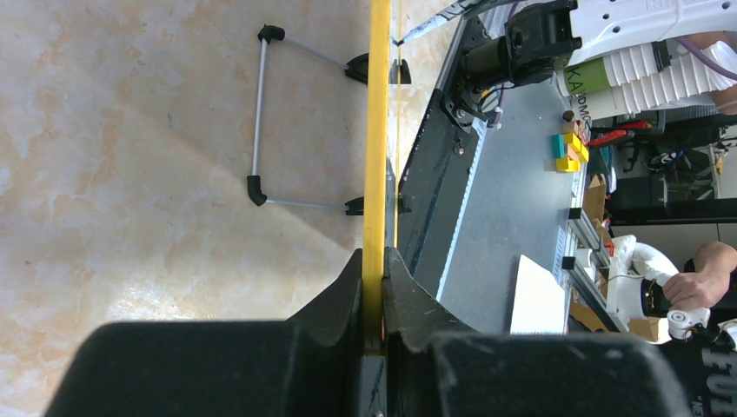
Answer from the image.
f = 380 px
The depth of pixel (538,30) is 44.8 cm.
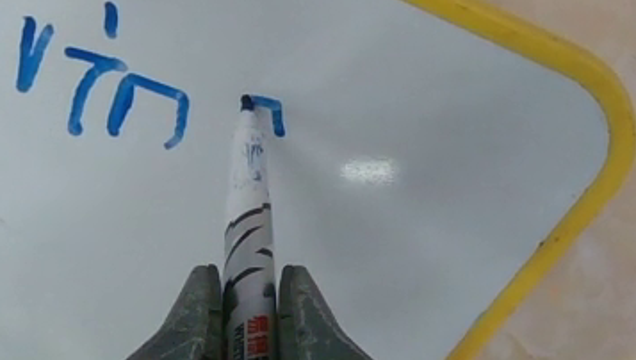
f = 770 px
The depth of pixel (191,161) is 20.7 cm.
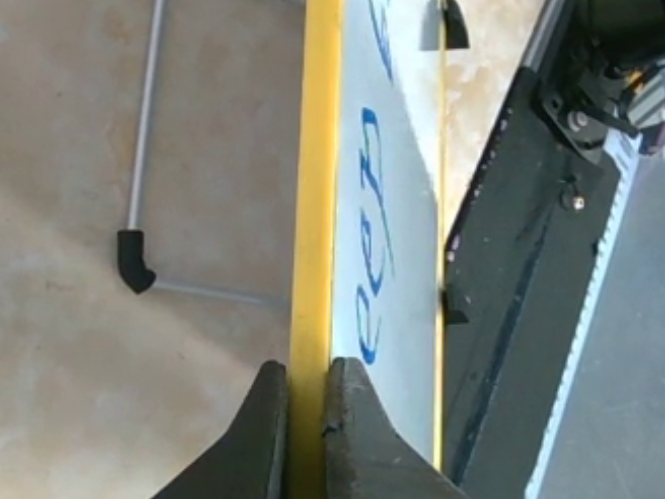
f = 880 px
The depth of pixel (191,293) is 36.2 cm.
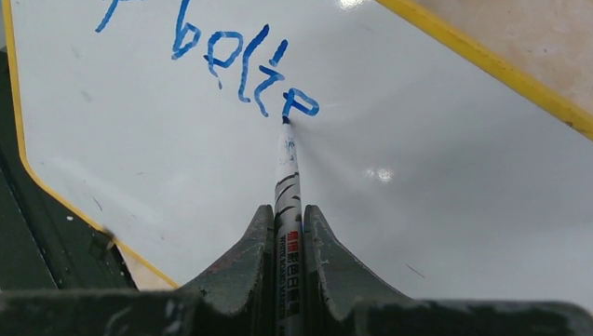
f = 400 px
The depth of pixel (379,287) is 7.8 cm.
